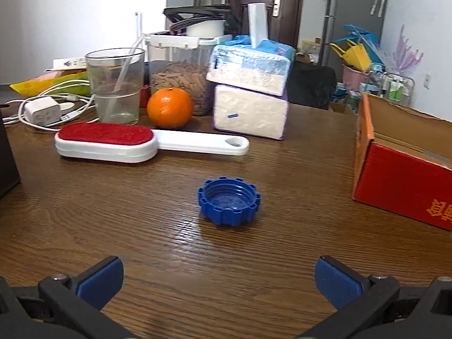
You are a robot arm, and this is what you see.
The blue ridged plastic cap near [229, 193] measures 0.053 meters across.
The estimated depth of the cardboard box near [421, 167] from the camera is 0.248 meters.
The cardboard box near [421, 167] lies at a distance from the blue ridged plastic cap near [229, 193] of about 0.195 meters.
